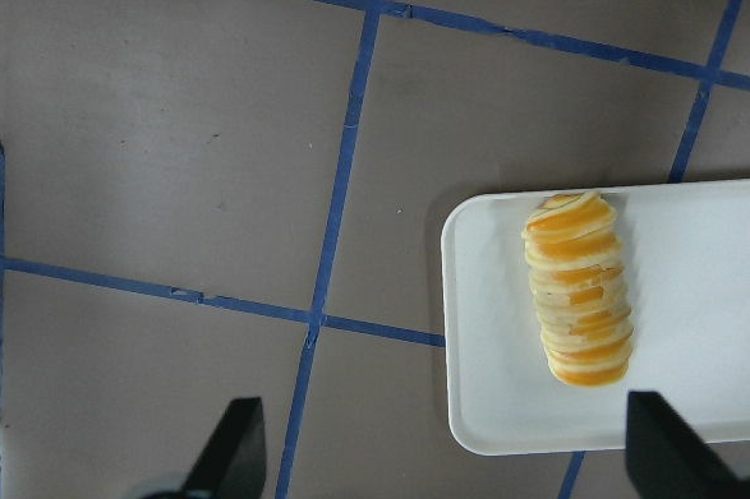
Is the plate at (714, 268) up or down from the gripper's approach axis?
down
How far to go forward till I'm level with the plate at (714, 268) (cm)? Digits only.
28.3
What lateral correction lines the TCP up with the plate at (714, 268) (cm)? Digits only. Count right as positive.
+22.4
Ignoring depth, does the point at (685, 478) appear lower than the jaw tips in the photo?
yes
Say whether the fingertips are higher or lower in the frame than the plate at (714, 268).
lower
